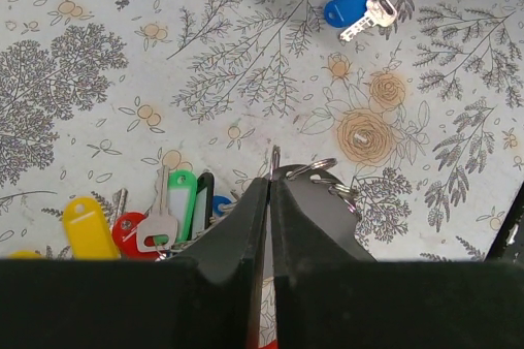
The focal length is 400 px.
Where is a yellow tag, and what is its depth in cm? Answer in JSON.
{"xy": [85, 223], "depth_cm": 22.6}
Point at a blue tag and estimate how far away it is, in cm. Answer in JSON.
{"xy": [344, 10], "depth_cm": 29.6}
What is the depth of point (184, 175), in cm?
24.2
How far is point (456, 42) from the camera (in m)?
0.31
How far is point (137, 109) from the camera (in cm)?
25.6
